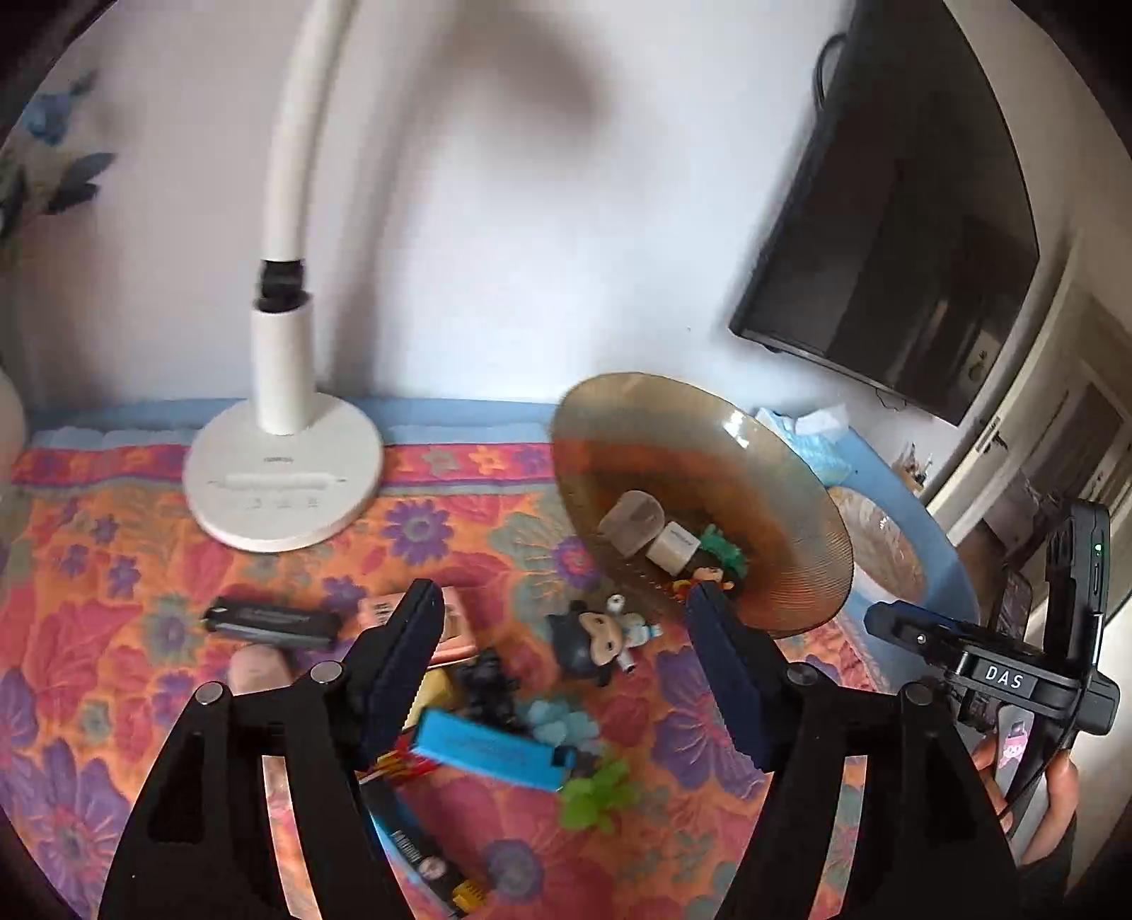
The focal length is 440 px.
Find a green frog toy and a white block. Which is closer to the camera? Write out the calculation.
Green frog toy: pixel (598, 797), depth ~ 17.1 cm
White block: pixel (674, 545), depth ~ 31.0 cm
Compare the depths: 17.1 < 31.0
Closer to the camera: green frog toy
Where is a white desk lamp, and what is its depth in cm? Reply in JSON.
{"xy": [284, 468], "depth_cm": 25.9}
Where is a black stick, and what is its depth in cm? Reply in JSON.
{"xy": [273, 621], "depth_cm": 18.6}
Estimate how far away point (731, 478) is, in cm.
41.3
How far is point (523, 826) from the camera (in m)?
0.161
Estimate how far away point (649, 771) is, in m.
0.199
